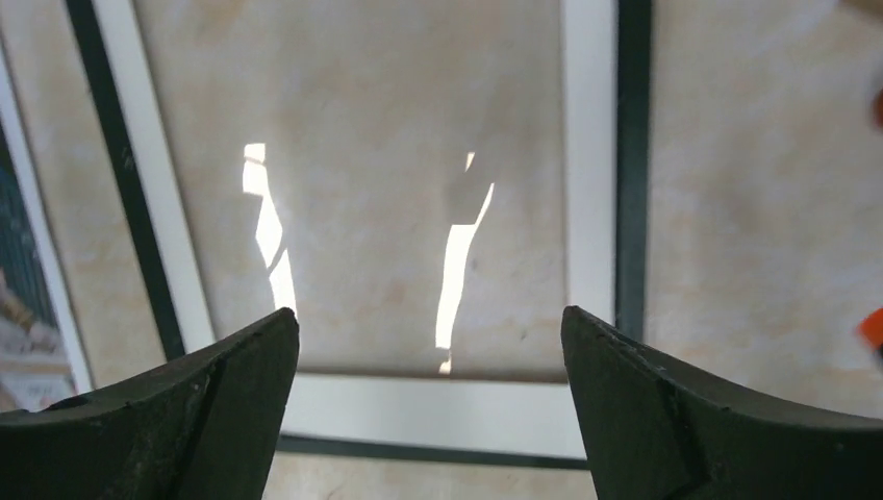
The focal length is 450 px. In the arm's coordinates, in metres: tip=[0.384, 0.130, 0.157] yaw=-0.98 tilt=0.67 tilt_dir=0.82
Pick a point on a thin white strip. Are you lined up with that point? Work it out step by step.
Thin white strip: pixel (139, 91)
Spot straight below the gripper: (473, 237)
Error right in the image ≈ -0.219 m
Error up in the image ≈ 0.090 m
Image right, in the arm's axes = (cos(yaw), sin(yaw)) = (cos(-0.98), sin(-0.98)) = (0.557, -0.830)
Image up, in the arm's axes = (-sin(yaw), cos(yaw)) = (0.830, 0.557)
Move = error right × image right + error up × image up = -0.219 × (0.557, -0.830) + 0.090 × (0.830, 0.557) = (-0.047, 0.232) m
Goal = tip + move = (0.384, 0.130) + (-0.047, 0.232) = (0.337, 0.362) m
Length of the move = √((-0.047)² + 0.232²) = 0.237 m
Lined up (within 0.02 m)? 0.237 ≥ 0.02, so no
